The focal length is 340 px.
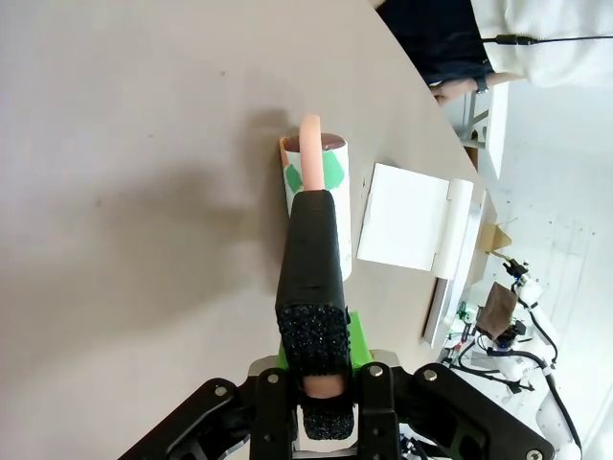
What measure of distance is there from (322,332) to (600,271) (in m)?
4.265

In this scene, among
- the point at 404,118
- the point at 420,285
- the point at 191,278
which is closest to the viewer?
the point at 191,278

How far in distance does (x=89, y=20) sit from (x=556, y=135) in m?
4.042

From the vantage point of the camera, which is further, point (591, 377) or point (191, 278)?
point (591, 377)

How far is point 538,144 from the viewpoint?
131.40 inches

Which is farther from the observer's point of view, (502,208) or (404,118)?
(502,208)

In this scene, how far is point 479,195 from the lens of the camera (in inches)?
41.21

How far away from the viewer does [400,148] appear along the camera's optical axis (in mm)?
401

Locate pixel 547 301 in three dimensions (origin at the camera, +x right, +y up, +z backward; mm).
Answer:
(2662, -604, -3289)

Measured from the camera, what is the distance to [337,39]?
0.814 feet

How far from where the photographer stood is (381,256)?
0.363 m

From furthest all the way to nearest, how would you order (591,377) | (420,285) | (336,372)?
(591,377) > (420,285) > (336,372)

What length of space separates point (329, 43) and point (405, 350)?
1.934ft

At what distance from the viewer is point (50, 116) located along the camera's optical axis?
105mm

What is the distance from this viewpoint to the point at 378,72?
0.316 m

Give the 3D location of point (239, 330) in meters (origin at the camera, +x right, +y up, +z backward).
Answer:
(-0.053, -0.058, -0.238)

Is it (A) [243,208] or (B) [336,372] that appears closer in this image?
(B) [336,372]

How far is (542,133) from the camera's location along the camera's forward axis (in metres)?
3.030

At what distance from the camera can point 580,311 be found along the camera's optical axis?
303.0 centimetres

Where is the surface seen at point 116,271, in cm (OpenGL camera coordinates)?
(-9.7, -1.1, -15.1)

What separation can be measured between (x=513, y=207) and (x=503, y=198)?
0.542 ft

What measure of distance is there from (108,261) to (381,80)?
0.302 meters

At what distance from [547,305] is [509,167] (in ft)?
5.479
